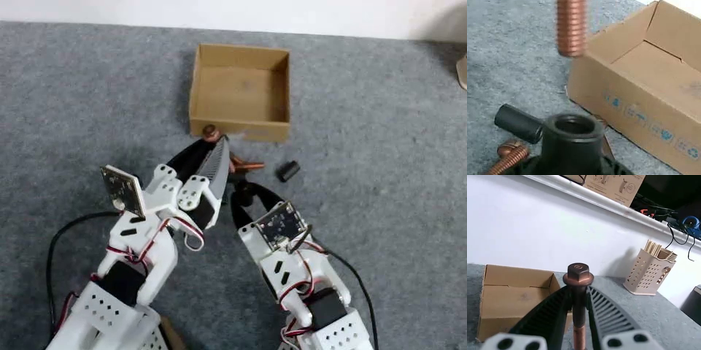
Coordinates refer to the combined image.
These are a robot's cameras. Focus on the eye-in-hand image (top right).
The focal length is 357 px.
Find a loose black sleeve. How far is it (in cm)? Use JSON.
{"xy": [518, 122], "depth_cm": 25.4}
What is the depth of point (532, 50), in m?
0.345
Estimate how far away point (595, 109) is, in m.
0.289
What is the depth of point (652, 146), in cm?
27.1
